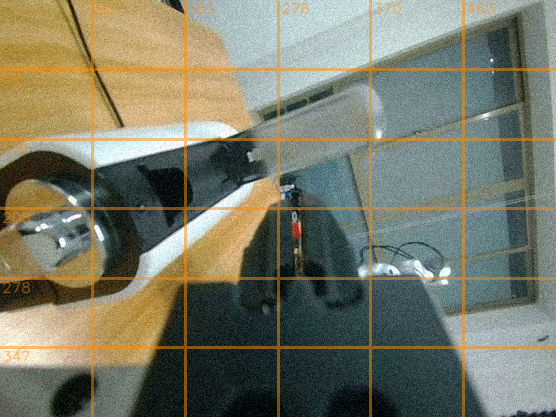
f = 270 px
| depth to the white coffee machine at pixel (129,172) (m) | 0.16 |
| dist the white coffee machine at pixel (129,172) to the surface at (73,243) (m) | 0.05 |
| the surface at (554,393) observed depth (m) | 1.91 |
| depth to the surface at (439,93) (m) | 2.17 |
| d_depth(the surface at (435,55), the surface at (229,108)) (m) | 1.28 |
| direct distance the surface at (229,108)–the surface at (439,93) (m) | 2.06 |
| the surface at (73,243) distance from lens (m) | 0.14 |
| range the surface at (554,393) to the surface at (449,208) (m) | 1.70 |
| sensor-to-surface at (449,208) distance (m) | 2.43 |
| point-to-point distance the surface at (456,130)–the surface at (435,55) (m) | 0.60 |
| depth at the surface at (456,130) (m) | 2.22 |
